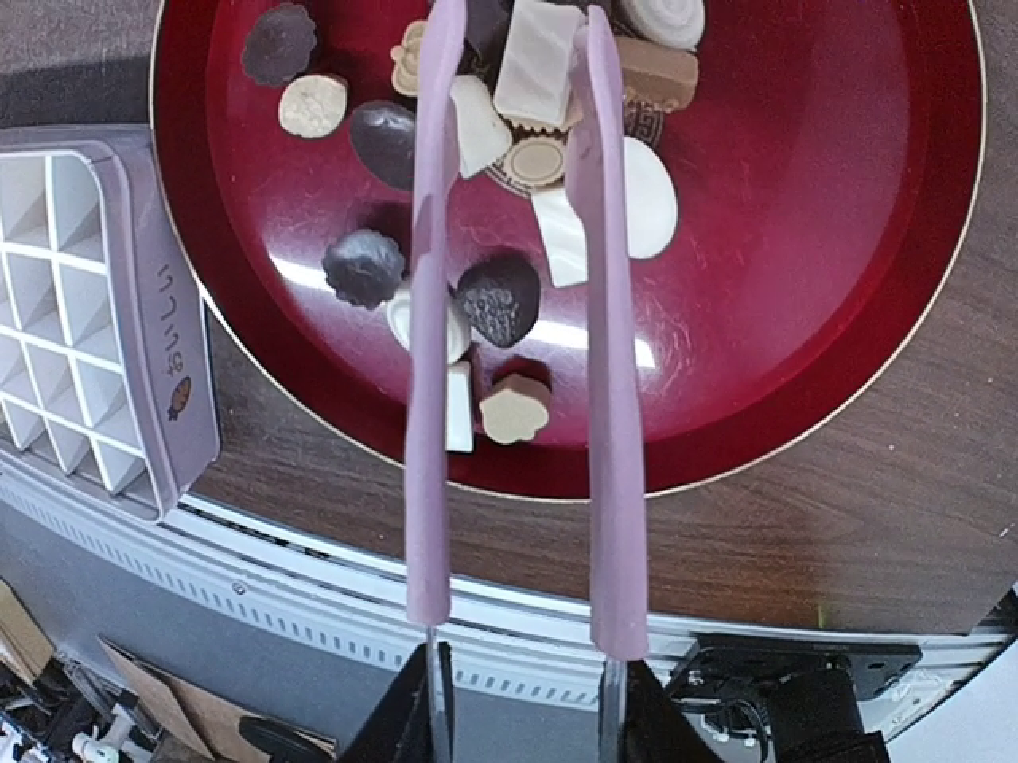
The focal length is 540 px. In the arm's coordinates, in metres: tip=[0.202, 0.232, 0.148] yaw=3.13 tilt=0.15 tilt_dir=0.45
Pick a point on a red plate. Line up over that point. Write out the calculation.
Red plate: at (821, 158)
Spot straight below the gripper: (568, 357)
Offset right in the picture ≈ 0.092 m
Offset up in the picture ≈ 0.083 m
Picture right, in the arm's axes = (cos(yaw), sin(yaw)) = (cos(3.13), sin(3.13)) = (-1.000, 0.012)
Picture up, in the arm's axes = (-sin(yaw), cos(yaw)) = (-0.012, -1.000)
Move = offset right × picture right + offset up × picture up = 0.092 × (-1.000, 0.012) + 0.083 × (-0.012, -1.000) = (-0.093, -0.082) m
Target = tip + move = (0.202, 0.232) + (-0.093, -0.082) = (0.109, 0.150) m
Length of the move = √((-0.093)² + (-0.082)²) = 0.124 m
Lined up already (within 0.02 m)? 0.124 ≥ 0.02, so no
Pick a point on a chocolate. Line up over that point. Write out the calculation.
Chocolate: at (366, 263)
Spot straight below the gripper: (568, 357)
Offset right in the picture ≈ -0.069 m
Offset up in the picture ≈ 0.044 m
Picture right, in the arm's axes = (cos(yaw), sin(yaw)) = (cos(3.13), sin(3.13)) = (-1.000, 0.012)
Picture up, in the arm's axes = (-sin(yaw), cos(yaw)) = (-0.012, -1.000)
Move = offset right × picture right + offset up × picture up = -0.069 × (-1.000, 0.012) + 0.044 × (-0.012, -1.000) = (0.068, -0.045) m
Target = tip + move = (0.202, 0.232) + (0.068, -0.045) = (0.270, 0.187) m
Length of the move = √(0.068² + (-0.045)²) = 0.082 m
Lined up already (within 0.02 m)? 0.082 ≥ 0.02, so no
